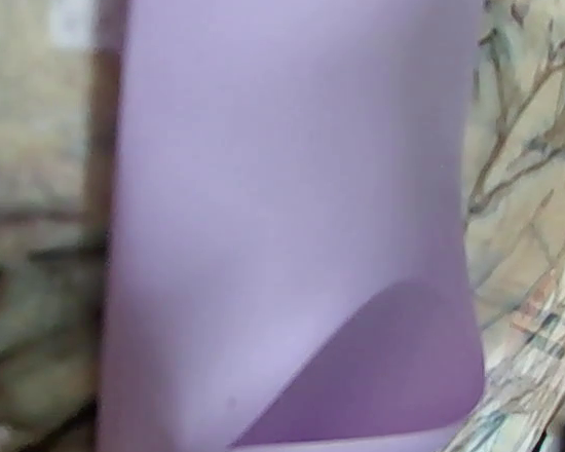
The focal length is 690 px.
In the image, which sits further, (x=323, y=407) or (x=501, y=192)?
(x=501, y=192)

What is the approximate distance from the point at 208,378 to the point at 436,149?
0.208 feet

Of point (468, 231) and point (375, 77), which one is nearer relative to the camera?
point (375, 77)

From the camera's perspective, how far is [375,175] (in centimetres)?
11.2

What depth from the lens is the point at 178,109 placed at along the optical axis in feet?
0.24

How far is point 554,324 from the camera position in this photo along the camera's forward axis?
343mm

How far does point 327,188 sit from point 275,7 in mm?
30

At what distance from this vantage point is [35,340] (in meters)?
0.07

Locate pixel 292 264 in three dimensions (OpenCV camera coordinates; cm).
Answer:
(0.1, 0.6, 10.0)

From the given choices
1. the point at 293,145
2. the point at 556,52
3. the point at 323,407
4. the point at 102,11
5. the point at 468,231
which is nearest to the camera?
the point at 102,11

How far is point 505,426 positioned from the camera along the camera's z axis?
0.33 meters

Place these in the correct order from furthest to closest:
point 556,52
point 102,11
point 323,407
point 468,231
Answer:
point 556,52 > point 468,231 > point 323,407 > point 102,11

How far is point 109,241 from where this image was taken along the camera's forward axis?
0.07 m

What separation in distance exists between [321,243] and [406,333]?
43 millimetres

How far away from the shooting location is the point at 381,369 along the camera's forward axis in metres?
0.13

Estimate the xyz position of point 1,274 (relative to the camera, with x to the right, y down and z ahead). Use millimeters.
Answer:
(-27, 5, 62)

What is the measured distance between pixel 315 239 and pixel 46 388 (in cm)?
4.7

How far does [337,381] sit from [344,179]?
39mm

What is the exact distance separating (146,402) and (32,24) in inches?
1.95

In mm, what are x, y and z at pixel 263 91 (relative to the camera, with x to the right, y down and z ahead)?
(-2, -16, 83)

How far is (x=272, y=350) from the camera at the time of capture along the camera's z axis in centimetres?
10.3

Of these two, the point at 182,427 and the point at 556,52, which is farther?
the point at 556,52

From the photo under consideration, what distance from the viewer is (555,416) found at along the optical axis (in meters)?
0.54
